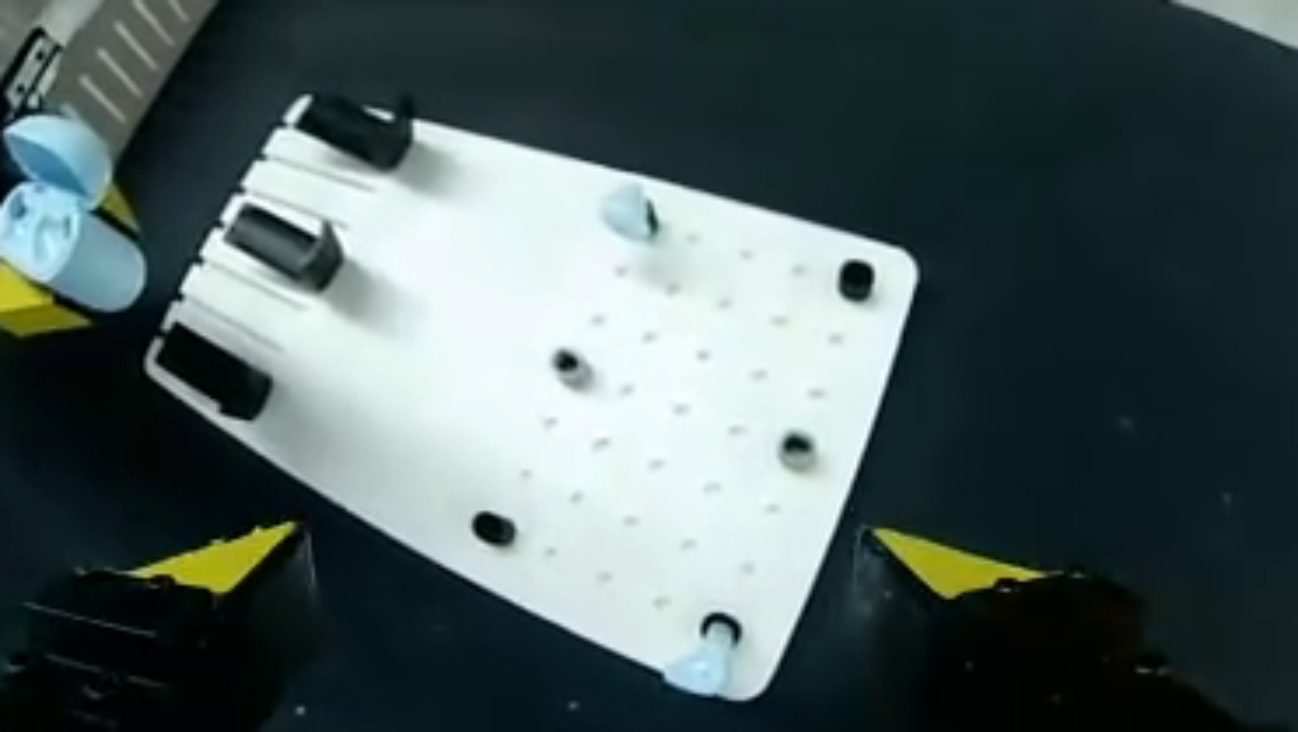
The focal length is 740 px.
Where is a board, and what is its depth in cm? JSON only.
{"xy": [572, 309], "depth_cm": 26.5}
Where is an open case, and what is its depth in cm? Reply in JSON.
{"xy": [71, 239], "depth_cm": 15.3}
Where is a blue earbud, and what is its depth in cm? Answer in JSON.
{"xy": [701, 667], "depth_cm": 17.2}
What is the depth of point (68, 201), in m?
0.159
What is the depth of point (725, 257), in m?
0.259
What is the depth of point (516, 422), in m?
0.251
